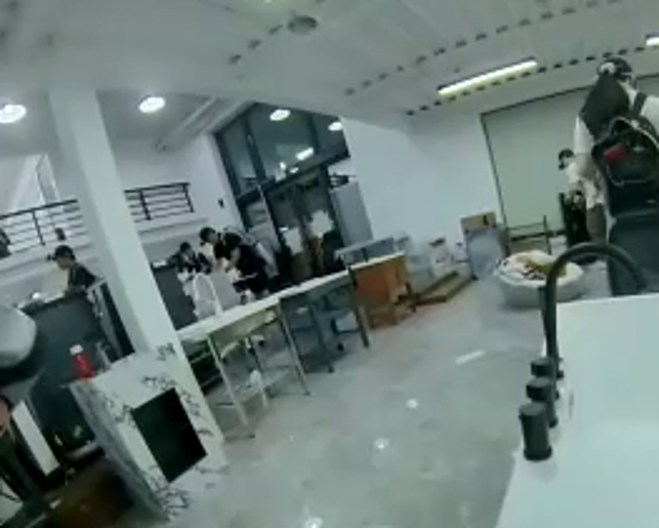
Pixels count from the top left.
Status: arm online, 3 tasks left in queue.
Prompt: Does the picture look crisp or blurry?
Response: Rather blurry

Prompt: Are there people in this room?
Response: Yes, several

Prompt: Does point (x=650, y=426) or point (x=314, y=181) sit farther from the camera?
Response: point (x=314, y=181)

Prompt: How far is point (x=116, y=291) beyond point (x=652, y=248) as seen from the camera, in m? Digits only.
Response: 1.05

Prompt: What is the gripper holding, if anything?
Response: Nothing that I can see

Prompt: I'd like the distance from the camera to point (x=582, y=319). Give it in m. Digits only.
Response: 1.19

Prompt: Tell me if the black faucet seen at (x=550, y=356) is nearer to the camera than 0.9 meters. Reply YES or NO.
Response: YES

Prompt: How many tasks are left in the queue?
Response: 3 tasks

